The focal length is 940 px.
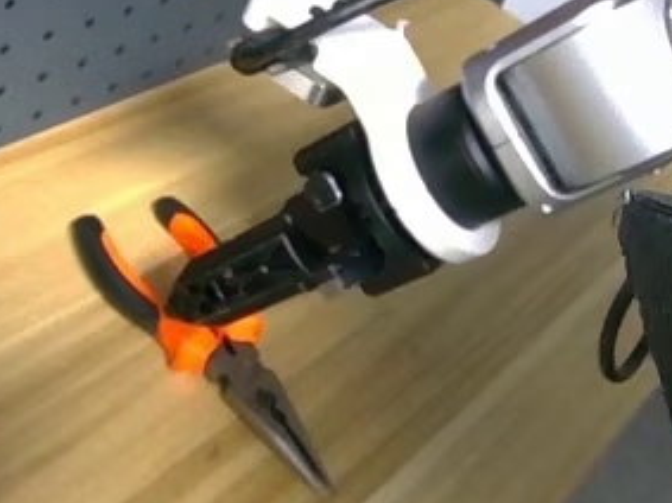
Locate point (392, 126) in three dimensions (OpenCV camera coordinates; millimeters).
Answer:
(18, -42, 314)

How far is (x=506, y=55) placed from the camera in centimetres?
29.6

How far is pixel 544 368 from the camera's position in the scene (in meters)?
0.467

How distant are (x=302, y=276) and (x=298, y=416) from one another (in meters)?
0.070

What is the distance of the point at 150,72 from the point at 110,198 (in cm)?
8.6

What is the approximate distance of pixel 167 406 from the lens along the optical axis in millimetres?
383

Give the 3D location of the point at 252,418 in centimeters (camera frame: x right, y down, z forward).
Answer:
(-3.4, 6.6, 38.2)

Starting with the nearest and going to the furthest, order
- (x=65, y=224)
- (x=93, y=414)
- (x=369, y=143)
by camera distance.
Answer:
(x=369, y=143)
(x=93, y=414)
(x=65, y=224)

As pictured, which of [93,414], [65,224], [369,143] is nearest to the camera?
[369,143]

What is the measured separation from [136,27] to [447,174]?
21.9cm

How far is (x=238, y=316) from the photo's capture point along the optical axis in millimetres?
383

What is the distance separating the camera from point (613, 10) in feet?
0.922

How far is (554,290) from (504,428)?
0.102m

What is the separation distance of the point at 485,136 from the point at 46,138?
0.248 meters

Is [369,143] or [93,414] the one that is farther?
[93,414]

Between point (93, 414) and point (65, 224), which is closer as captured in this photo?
point (93, 414)

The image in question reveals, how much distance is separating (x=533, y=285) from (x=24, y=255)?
0.258 metres

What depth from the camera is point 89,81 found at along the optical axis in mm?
459

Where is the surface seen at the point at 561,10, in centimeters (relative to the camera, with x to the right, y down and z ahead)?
(7.0, -7.6, 29.9)

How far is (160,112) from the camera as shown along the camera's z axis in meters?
0.500

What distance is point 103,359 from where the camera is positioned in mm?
389

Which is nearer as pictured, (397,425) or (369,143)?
(369,143)

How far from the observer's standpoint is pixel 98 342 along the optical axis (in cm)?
39.3
